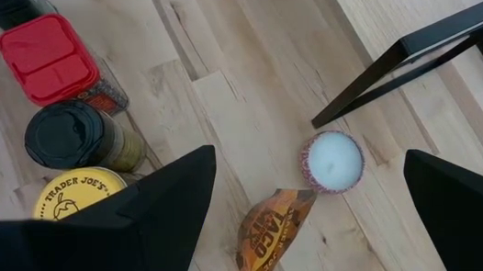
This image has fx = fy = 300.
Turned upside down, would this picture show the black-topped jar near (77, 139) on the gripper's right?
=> Yes.
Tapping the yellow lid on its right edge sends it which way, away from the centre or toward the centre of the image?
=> Away from the centre.
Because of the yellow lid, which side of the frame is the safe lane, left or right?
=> Right.
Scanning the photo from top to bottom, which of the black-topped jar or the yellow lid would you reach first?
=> The black-topped jar.
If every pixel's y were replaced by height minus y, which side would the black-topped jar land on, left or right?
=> Left.
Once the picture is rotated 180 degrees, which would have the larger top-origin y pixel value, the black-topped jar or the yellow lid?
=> The black-topped jar.
